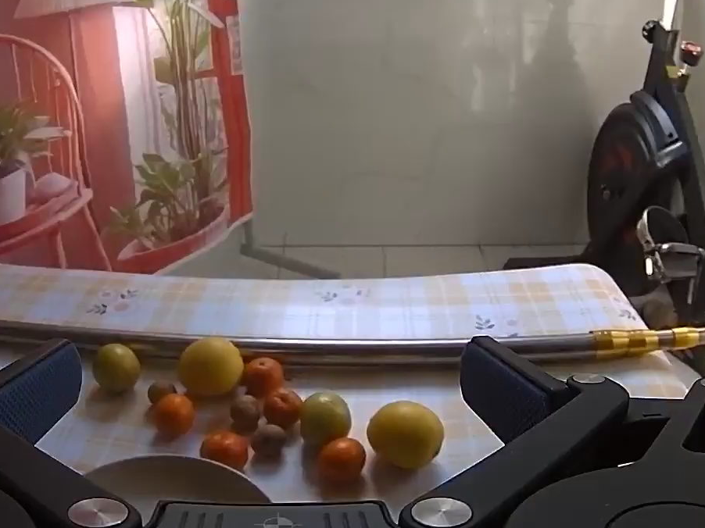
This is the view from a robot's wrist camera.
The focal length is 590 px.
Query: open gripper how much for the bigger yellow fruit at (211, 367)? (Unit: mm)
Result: The bigger yellow fruit at (211, 367): about 62 mm.
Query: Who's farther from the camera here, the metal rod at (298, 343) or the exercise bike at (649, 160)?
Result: My answer is the exercise bike.
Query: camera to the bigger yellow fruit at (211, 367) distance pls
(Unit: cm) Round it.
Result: It's 52 cm away.
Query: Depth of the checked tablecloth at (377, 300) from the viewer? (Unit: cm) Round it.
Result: Approximately 67 cm.
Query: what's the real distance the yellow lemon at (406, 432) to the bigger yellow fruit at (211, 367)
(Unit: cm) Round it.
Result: Estimated: 19 cm.
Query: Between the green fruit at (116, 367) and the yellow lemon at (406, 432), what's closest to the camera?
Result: Pretty sure it's the yellow lemon.
